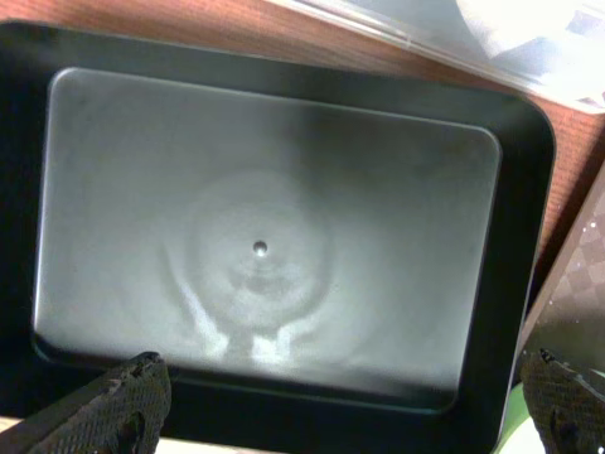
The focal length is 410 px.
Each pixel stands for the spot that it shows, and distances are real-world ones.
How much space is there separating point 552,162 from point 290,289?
14.8cm

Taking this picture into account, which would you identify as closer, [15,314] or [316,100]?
[316,100]

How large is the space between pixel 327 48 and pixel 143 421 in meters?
0.194

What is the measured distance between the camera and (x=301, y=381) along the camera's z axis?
23.8cm

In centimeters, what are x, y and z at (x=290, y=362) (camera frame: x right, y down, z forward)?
(-0.6, 7.8, 23.8)

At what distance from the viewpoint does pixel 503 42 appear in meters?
0.191

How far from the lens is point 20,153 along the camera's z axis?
226 millimetres

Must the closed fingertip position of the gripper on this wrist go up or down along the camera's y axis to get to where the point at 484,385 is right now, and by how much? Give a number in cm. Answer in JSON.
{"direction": "down", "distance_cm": 5.0}

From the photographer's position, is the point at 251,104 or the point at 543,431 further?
the point at 251,104

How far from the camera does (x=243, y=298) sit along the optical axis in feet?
0.775

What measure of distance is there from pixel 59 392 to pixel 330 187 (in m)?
0.187

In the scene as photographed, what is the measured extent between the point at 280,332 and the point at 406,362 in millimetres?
75

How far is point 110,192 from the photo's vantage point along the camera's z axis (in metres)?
0.237

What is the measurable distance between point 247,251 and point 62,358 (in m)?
0.127

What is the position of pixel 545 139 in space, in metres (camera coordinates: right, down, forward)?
(0.112, -0.041, 0.178)

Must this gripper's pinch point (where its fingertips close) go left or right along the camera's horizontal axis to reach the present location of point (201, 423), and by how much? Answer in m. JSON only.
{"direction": "left", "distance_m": 0.061}

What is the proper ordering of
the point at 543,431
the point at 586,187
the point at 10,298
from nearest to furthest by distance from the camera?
the point at 543,431 < the point at 586,187 < the point at 10,298

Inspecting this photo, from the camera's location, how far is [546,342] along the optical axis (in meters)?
0.221

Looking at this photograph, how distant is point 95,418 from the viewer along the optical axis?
0.076 metres

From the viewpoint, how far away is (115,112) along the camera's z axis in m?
0.232

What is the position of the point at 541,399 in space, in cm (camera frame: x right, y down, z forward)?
(4.8, 3.5, 7.7)

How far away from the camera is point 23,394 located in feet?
0.750

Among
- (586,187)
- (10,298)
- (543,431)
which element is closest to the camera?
(543,431)

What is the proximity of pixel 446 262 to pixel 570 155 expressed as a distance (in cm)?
9.0

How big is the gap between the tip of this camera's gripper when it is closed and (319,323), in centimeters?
14.0

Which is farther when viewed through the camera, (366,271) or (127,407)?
(366,271)

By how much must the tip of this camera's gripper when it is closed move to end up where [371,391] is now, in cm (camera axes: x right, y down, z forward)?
(3.2, 6.2, 14.0)
